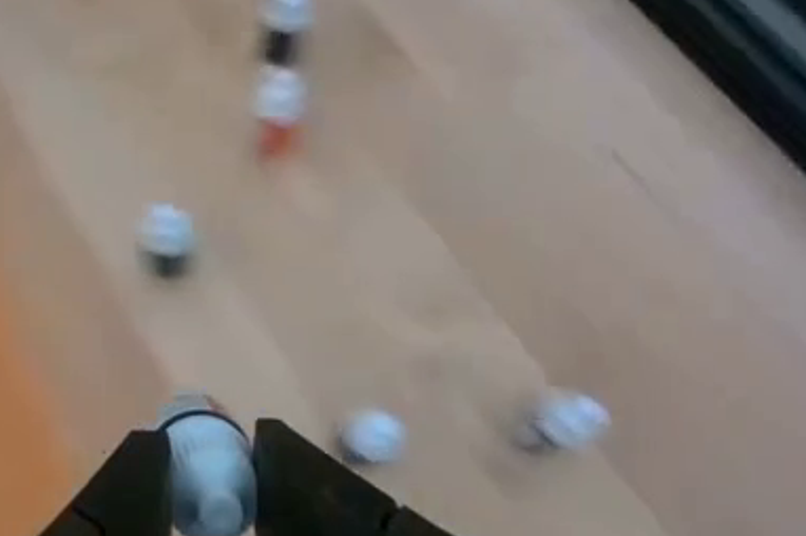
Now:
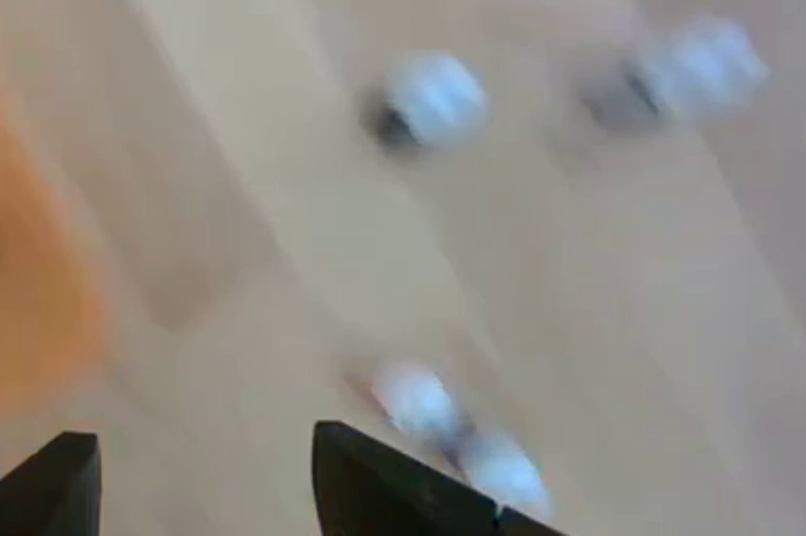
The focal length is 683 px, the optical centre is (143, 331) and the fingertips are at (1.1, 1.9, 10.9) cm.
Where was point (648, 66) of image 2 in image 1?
[540, 411]
